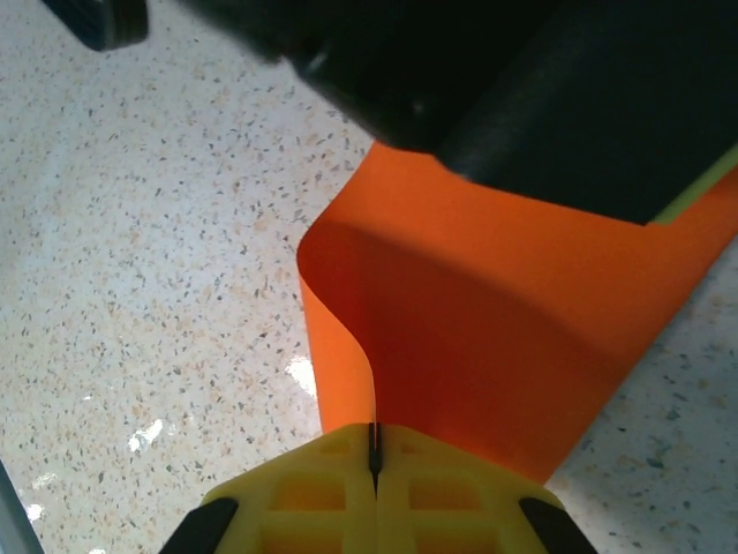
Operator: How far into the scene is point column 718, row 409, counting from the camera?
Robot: 0.097 meters
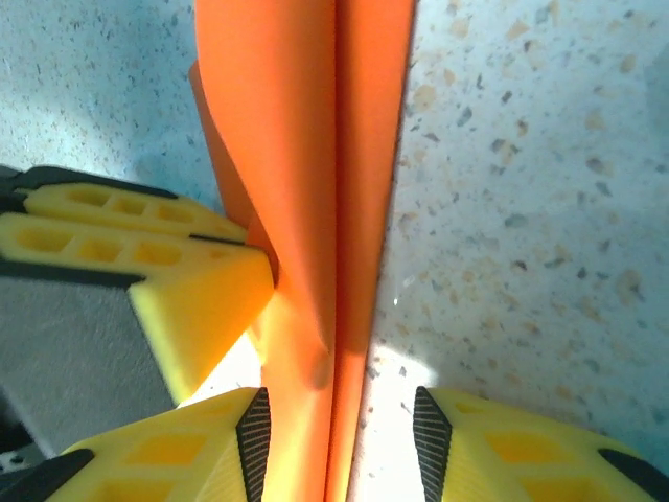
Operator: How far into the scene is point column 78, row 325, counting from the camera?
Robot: 0.082 meters
